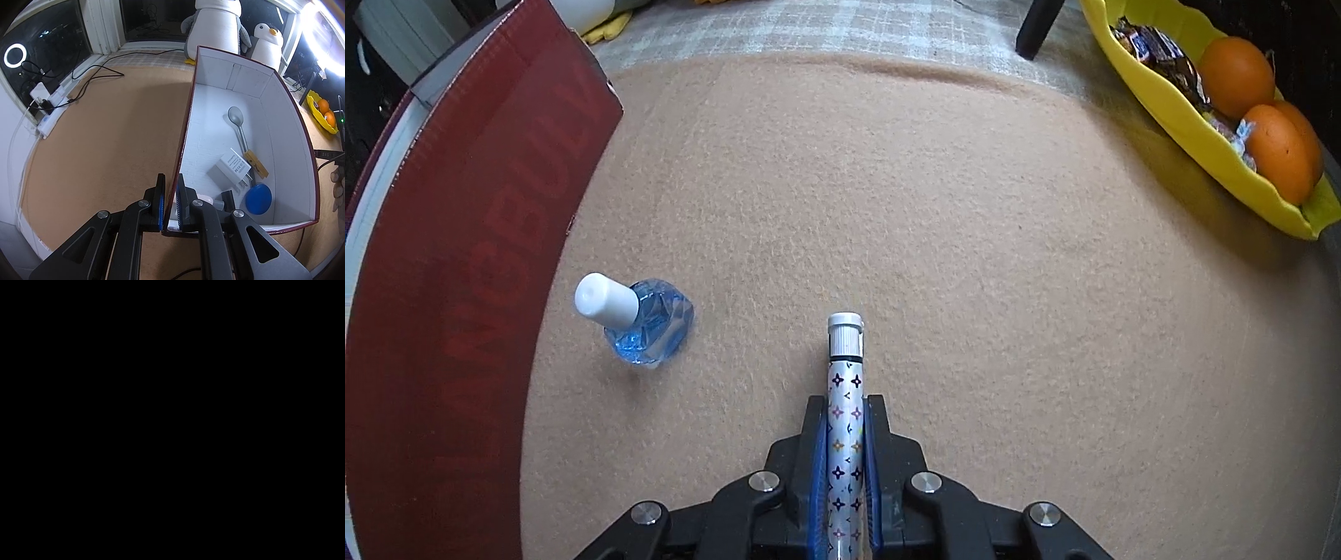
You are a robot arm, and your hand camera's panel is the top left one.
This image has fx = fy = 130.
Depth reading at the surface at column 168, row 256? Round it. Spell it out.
Fourteen centimetres
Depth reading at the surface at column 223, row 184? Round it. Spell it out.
Nineteen centimetres
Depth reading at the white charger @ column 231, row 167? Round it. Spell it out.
Seventeen centimetres
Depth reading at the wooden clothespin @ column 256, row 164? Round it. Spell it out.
Eighteen centimetres
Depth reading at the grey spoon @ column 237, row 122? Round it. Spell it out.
Twenty-three centimetres
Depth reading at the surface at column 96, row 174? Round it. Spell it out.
Nineteen centimetres
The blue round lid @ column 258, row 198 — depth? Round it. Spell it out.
Sixteen centimetres
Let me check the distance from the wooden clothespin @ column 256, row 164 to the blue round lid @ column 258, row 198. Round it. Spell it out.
Six centimetres
